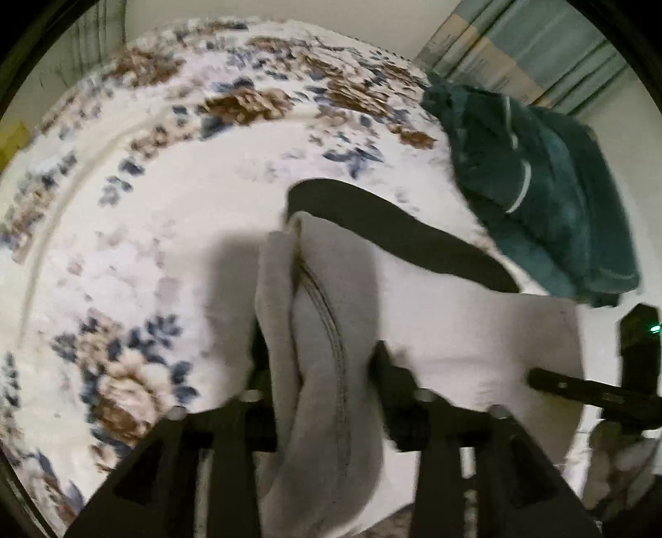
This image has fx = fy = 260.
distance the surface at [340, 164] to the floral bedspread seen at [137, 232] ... 315 mm.
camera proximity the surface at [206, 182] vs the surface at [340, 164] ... The surface at [206, 182].
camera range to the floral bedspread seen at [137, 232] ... 240 mm.
